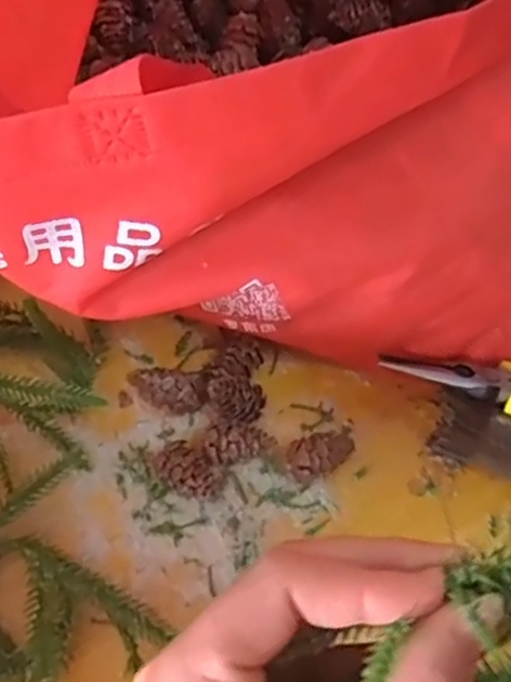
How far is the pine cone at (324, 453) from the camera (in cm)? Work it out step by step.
Edges: (286, 466), (354, 440)
True span: about 3.6 cm
Span in the image = sqrt((354 - 286)^2 + (466 - 440)^2) = 73 px
Focal length: about 730 px
Depth = focal length * true span / span in the image = 730 * 3.6 / 73 = 36.0 cm
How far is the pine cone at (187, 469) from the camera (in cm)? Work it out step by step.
Edges: (166, 445), (211, 496)
True span: about 3.4 cm
Span in the image = sqrt((211 - 166)^2 + (496 - 445)^2) = 68 px
Depth = focal length * true span / span in the image = 730 * 3.4 / 68 = 36.5 cm
